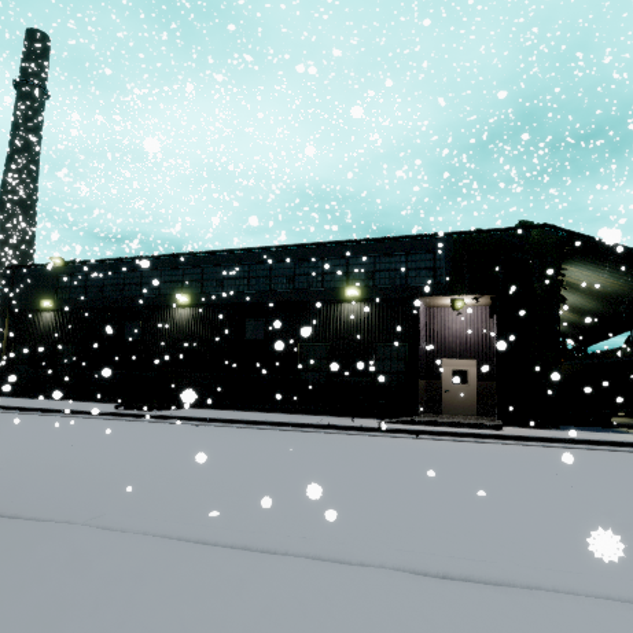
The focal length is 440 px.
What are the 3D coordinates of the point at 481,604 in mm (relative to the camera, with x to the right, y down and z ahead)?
(1085, 1896, 2776)

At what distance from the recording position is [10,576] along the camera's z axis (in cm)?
310

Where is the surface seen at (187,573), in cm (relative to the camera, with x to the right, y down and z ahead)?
(-94, 188, 318)

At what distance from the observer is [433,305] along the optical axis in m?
19.8

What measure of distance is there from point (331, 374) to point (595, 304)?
15.8 m

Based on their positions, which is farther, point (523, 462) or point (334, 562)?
point (523, 462)

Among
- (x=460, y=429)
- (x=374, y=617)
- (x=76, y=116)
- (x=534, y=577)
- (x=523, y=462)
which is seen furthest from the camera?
(x=460, y=429)

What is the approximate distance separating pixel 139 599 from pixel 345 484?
4.99 m

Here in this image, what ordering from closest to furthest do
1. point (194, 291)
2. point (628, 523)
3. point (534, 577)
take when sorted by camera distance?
point (534, 577) → point (628, 523) → point (194, 291)

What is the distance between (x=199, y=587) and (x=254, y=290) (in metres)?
19.1

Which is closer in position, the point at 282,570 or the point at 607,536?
the point at 607,536

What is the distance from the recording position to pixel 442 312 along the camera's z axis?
65.9 feet

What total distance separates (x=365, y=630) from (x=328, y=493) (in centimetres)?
434

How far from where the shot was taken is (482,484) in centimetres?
762

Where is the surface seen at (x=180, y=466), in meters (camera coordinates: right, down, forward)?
(-2.62, 2.93, 8.56)

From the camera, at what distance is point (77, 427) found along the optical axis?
1456 cm

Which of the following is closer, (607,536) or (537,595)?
(607,536)

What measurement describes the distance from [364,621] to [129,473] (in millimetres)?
6465

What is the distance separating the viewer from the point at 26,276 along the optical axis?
27.3m

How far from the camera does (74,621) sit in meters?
2.51

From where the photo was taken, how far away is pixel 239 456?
32.3 ft

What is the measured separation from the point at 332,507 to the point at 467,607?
11.0 ft

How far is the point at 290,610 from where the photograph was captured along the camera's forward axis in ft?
8.75
